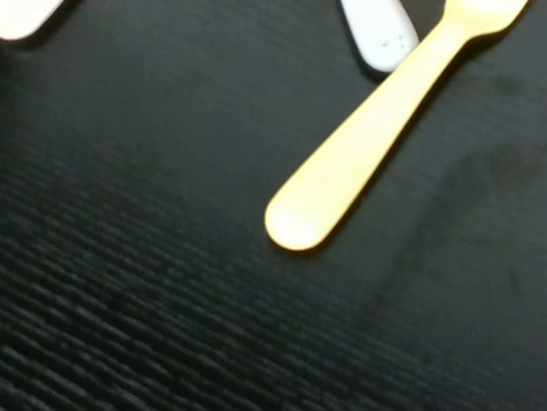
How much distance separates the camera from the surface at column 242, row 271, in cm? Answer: 28.0 cm
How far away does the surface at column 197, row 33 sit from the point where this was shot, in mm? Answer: 325 mm
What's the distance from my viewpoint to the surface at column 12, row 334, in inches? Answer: 10.9 in
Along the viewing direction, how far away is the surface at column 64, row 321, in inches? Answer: 10.9 in
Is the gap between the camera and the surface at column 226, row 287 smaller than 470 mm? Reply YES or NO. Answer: YES
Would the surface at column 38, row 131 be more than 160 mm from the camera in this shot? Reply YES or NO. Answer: YES
